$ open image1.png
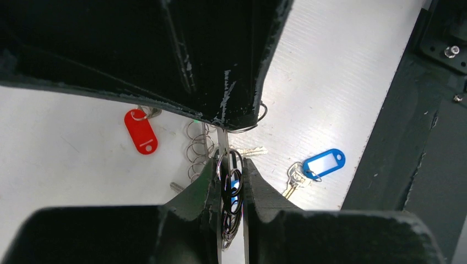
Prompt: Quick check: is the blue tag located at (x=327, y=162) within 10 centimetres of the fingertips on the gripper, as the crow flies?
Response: nope

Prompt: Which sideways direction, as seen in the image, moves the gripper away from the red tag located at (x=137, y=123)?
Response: right

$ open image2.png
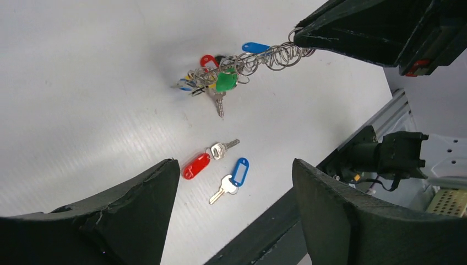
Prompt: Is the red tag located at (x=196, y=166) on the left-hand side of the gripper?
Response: yep

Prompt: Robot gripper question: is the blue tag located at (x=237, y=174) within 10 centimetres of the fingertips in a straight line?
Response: nope

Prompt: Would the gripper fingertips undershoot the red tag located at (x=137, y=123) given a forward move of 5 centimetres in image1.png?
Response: yep

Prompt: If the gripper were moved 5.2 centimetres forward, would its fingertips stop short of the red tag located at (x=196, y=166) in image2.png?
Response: yep

